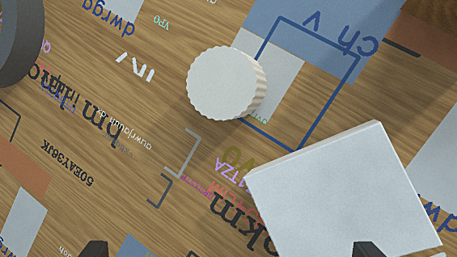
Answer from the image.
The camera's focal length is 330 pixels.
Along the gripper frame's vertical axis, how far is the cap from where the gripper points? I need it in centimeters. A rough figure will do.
7 up
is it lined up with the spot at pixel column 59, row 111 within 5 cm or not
no
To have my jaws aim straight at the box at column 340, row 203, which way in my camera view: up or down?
up
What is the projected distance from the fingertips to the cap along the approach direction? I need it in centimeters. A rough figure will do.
5
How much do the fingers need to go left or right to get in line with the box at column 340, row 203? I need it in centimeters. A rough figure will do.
6 right
